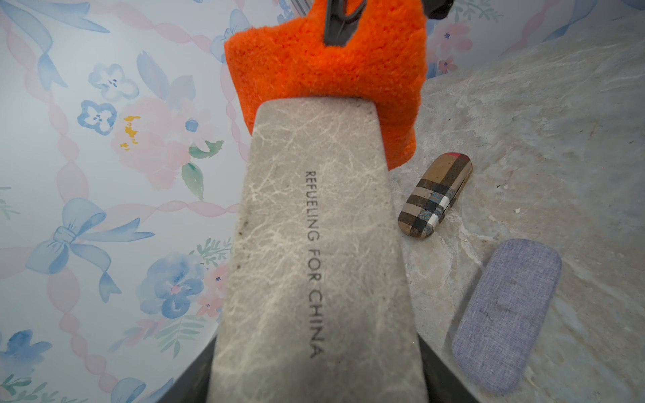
> Of the two, the grey eyeglass case at (314,244) and the orange cloth at (314,63), which is closest to the camera? Answer in a sentence.
That's the grey eyeglass case.
> Say the depth of the plaid case at (436,195). Answer in inches. Answer in a sentence.
I'd estimate 14.5 inches.
> depth of the purple case at (506,324)
Answer in inches. Tell me briefly.
9.3 inches.
